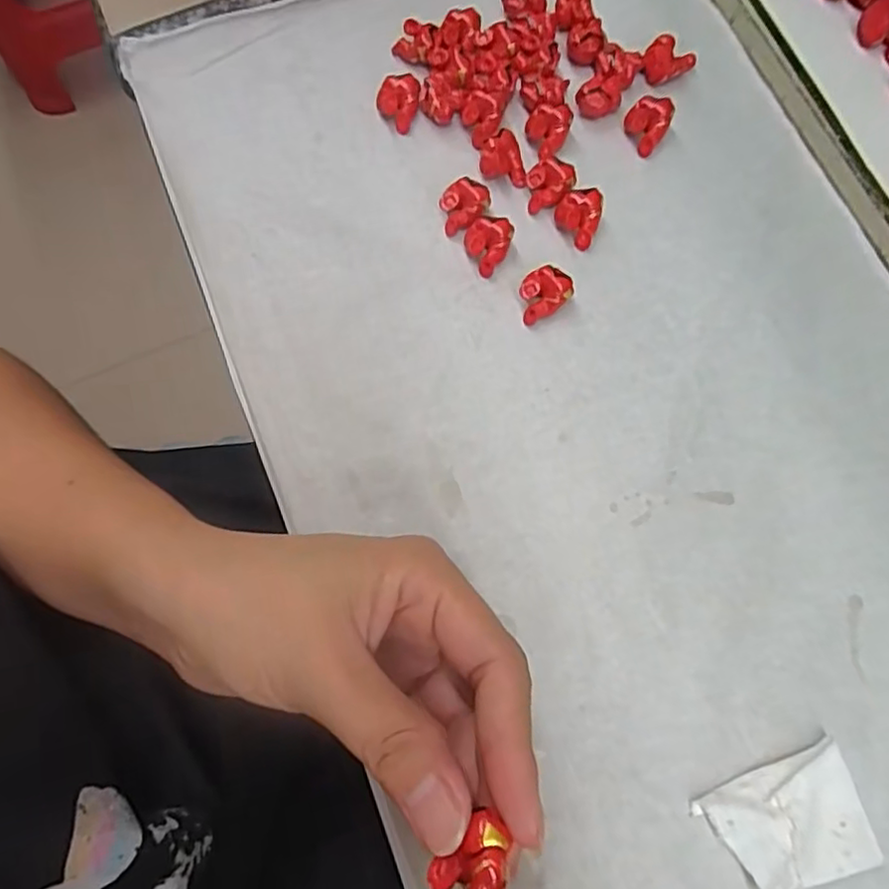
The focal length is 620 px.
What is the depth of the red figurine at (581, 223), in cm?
26.3
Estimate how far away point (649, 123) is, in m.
0.267
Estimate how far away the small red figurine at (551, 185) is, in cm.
26.7
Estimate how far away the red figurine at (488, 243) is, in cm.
26.0
